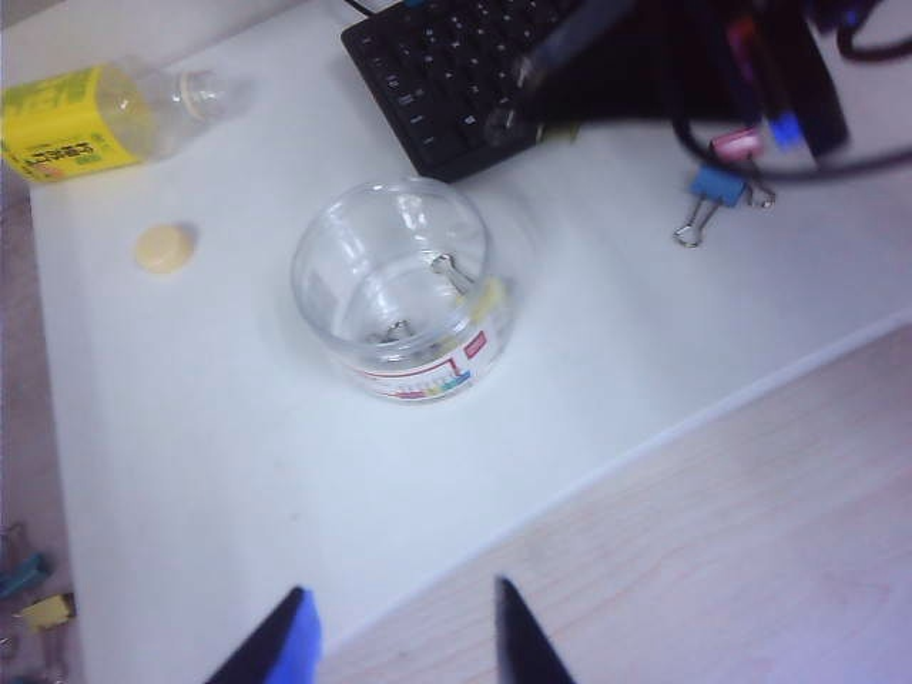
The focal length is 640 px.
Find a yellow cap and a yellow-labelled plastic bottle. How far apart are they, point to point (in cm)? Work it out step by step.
Yellow cap: pixel (163, 250), depth ≈ 41.6 cm
Yellow-labelled plastic bottle: pixel (90, 120), depth ≈ 43.2 cm
Difference across the image ≈ 10.4 cm
Depth difference = 43.2 - 41.6 = 1.6 cm
Total distance = √(difference across the image² + depth difference²) = √(10.4² + 1.6²) = 10.5 cm
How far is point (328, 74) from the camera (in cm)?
48.2
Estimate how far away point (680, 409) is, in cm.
31.5
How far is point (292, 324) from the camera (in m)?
0.384
